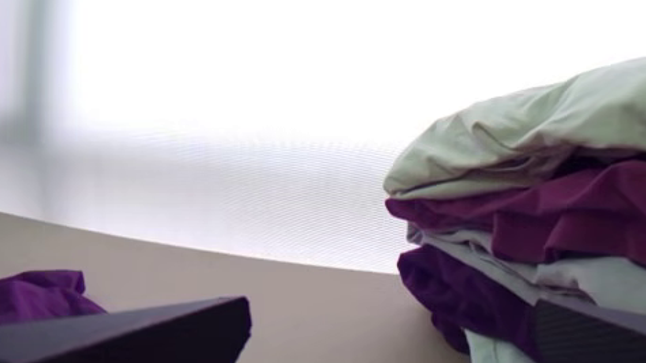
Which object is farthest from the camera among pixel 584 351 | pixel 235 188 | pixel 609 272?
pixel 235 188

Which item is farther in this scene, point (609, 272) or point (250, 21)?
point (250, 21)

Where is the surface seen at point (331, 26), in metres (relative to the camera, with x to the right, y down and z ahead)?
(0.007, -0.215, 0.627)

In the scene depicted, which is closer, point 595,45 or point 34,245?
point 595,45

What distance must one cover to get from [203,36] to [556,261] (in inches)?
23.77

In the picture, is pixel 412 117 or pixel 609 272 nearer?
pixel 609 272

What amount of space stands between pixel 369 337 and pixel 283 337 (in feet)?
0.257

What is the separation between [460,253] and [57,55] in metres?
0.811

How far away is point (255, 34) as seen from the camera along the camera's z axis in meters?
0.658

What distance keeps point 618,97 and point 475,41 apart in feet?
1.281

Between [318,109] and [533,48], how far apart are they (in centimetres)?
30.8

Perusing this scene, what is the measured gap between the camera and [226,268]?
583 mm

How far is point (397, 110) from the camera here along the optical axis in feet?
2.042

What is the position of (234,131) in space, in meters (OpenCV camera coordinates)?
(-0.133, -0.075, 0.691)

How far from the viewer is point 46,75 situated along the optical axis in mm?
789

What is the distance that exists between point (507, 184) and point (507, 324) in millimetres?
97

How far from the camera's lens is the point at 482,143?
310 millimetres

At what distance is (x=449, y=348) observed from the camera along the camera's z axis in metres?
0.382

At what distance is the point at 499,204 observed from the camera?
0.294m

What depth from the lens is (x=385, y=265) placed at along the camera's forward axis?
2.131 feet

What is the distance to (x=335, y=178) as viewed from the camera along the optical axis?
658 mm

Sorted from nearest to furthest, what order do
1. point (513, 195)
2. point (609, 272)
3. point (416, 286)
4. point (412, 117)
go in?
point (609, 272)
point (513, 195)
point (416, 286)
point (412, 117)

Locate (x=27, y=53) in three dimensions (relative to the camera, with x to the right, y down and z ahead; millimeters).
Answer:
(-618, -260, 799)
